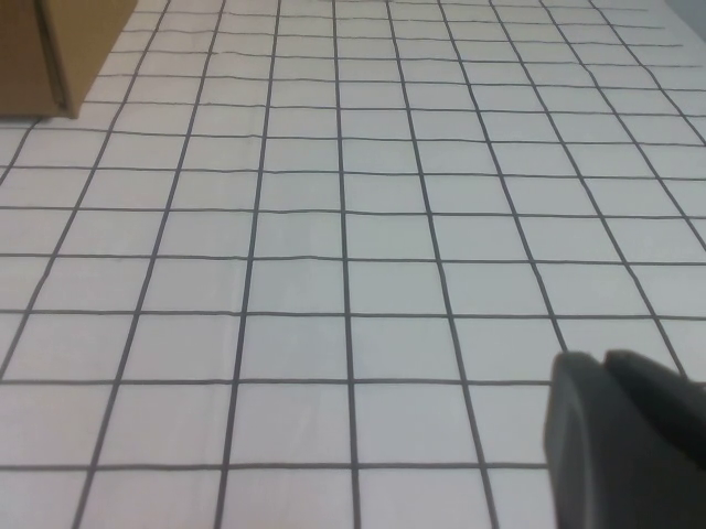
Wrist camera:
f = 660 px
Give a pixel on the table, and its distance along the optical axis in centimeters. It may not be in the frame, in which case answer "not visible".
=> (332, 220), 36.0 centimeters
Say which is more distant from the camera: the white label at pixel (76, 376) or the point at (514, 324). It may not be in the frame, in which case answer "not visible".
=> not visible
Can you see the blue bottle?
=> no
